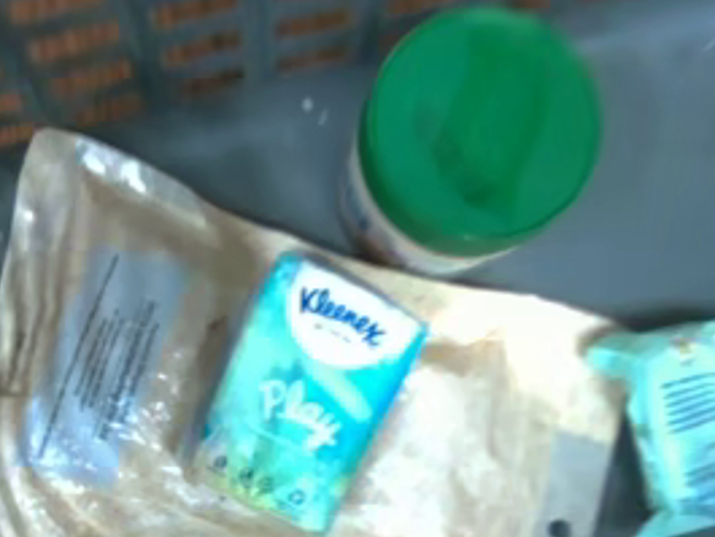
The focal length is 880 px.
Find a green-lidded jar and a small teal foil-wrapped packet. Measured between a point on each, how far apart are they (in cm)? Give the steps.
Green-lidded jar: pixel (481, 130), depth ≈ 23.9 cm
Small teal foil-wrapped packet: pixel (330, 341), depth ≈ 26.1 cm
Gap across the image ≈ 6.9 cm
Depth gap = 26.1 - 23.9 = 2.2 cm
Distance = √(gap across the image² + depth gap²) = √(6.9² + 2.2²) = 7.2 cm
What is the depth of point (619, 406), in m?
0.31
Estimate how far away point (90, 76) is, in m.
0.27
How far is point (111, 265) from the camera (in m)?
0.29
